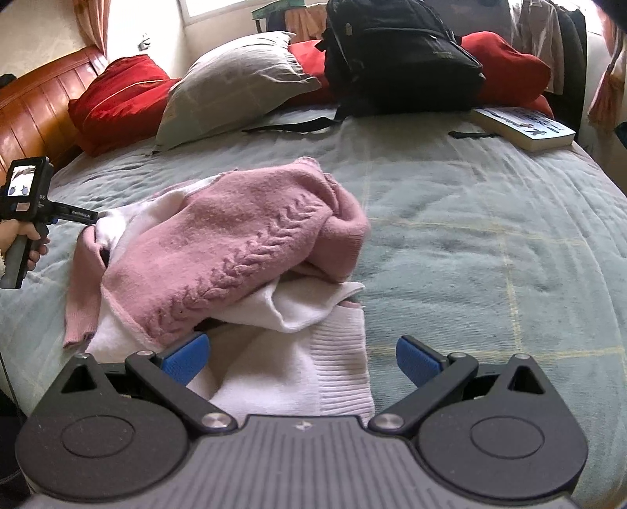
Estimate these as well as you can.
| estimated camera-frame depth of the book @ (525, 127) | 0.436 metres |
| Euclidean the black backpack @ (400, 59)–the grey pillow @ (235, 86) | 0.385 metres |
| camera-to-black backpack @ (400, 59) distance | 0.423 metres |
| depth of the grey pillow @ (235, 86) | 0.588 metres |
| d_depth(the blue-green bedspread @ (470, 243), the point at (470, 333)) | 0.065 metres |
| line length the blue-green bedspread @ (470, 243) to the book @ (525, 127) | 0.447 metres |
